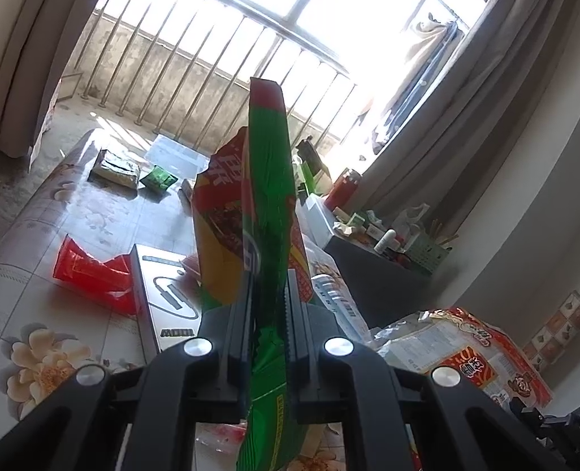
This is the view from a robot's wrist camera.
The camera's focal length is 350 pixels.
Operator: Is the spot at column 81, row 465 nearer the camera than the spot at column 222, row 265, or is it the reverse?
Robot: the spot at column 81, row 465
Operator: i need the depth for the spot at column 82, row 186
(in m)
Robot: ~0.50 m
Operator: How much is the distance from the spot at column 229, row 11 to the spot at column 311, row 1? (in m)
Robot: ~0.62 m
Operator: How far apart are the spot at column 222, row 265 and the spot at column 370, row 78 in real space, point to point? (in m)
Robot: ~2.35 m
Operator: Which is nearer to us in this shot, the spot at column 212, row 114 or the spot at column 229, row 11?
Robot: the spot at column 229, row 11
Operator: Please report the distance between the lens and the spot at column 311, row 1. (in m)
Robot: ~2.08 m
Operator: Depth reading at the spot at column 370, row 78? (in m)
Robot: ~2.15 m
